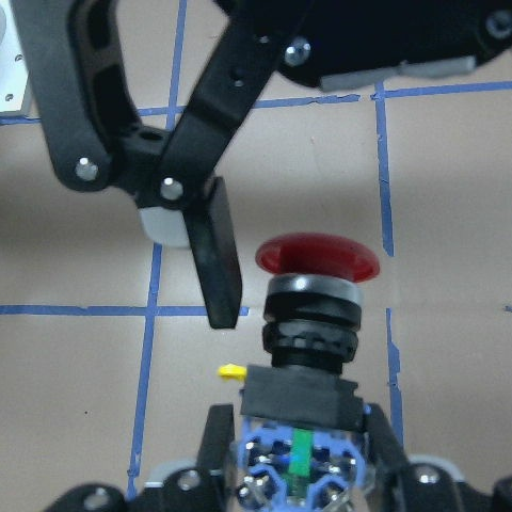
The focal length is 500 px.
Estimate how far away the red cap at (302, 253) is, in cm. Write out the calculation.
Physical size: about 3.5 cm
Endpoints: (259, 249), (377, 262)
Size in the image = sqrt((377 - 259)^2 + (262 - 249)^2) = 119 px
Distance = focal length * physical size / size in the image = 500 * 3.5 / 119 = 14.7 cm
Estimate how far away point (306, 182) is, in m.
0.524
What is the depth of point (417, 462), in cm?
11.4
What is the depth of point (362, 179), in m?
0.515
